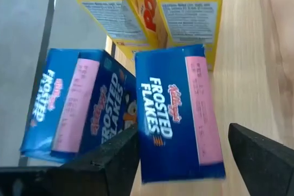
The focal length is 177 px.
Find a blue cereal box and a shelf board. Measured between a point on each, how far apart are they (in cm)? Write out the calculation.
Blue cereal box: pixel (178, 111), depth ≈ 8.8 cm
Shelf board: pixel (256, 65), depth ≈ 20.9 cm
Difference in the image plane ≈ 10.9 cm
Depth difference = 20.9 − 8.8 = 12.1 cm
Distance = √(difference in the image plane² + depth difference²) = √(10.9² + 12.1²) = 16.3 cm
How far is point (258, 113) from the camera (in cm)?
19.7
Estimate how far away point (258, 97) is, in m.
0.201
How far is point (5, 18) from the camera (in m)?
1.568
